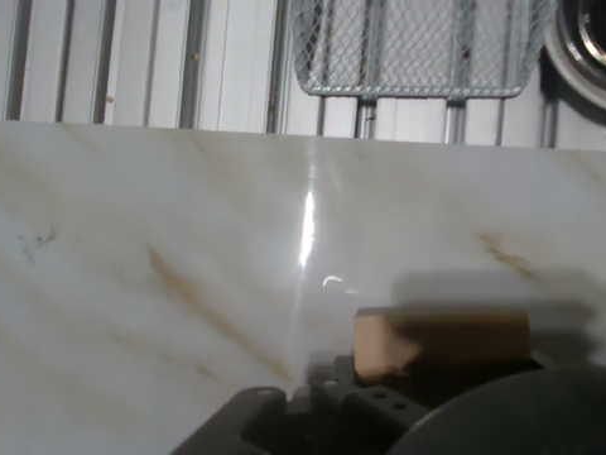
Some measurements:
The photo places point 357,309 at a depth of 11.1 inches.
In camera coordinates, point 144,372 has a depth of 11.5 inches.
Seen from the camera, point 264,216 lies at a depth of 11.4 inches.
